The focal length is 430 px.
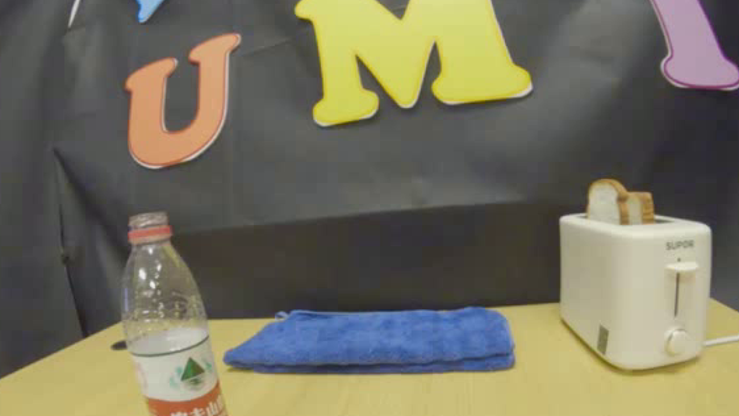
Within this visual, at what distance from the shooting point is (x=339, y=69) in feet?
2.53

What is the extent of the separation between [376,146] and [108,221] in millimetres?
639

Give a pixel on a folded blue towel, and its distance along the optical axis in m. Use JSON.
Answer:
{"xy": [375, 341], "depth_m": 0.509}

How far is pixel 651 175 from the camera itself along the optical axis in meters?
0.60

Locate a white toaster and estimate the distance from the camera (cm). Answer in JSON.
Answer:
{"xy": [635, 288], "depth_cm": 38.9}

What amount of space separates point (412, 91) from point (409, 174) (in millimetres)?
164

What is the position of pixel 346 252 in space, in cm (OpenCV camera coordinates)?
(-4.0, 8.8, 77.3)

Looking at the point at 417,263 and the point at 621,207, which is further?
the point at 417,263

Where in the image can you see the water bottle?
(174, 357)

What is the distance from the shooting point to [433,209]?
0.72m

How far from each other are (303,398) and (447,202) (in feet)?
1.40

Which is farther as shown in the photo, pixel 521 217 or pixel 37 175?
pixel 37 175

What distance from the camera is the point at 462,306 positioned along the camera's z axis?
0.72 metres

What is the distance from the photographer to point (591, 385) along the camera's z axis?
14.30 inches

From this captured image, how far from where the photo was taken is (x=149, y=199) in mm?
908

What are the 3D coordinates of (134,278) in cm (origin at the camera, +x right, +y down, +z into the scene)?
(-15.3, 4.5, 25.2)

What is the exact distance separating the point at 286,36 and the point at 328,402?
75.7cm

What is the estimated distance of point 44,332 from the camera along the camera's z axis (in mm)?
827

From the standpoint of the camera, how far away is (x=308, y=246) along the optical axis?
79.4 cm

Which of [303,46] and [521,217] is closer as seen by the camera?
[521,217]
